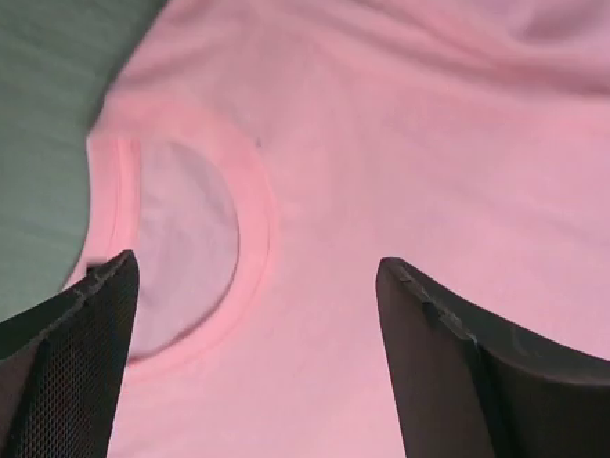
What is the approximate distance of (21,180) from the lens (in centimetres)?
23.3

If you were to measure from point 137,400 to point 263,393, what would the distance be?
7.4 cm

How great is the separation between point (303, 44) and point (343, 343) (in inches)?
7.02

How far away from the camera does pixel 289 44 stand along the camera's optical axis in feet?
0.765

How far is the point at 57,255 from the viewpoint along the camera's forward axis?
0.255 meters

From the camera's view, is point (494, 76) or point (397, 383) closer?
point (397, 383)

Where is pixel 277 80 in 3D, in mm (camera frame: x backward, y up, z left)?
(-240, 66, 12)

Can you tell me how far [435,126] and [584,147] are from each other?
9.3 centimetres

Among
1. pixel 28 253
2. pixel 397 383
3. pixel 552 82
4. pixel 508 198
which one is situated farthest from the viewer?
pixel 508 198

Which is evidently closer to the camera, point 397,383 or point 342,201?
point 397,383

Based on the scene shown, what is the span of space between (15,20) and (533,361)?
0.706ft

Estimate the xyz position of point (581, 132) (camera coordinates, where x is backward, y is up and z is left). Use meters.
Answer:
(-0.295, 0.052, -0.148)

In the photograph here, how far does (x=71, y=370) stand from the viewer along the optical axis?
94mm

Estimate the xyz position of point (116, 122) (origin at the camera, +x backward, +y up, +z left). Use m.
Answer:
(-0.231, 0.047, 0.082)

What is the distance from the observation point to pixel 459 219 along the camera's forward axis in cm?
30.4

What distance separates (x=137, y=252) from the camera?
0.265m

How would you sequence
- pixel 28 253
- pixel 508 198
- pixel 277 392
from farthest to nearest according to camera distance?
pixel 277 392
pixel 508 198
pixel 28 253

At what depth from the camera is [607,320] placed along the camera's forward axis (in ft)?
1.240

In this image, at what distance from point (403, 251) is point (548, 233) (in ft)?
0.297

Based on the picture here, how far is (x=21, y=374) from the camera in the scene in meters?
0.075

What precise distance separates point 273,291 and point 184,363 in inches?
2.63

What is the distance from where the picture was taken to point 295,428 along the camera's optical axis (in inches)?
14.09
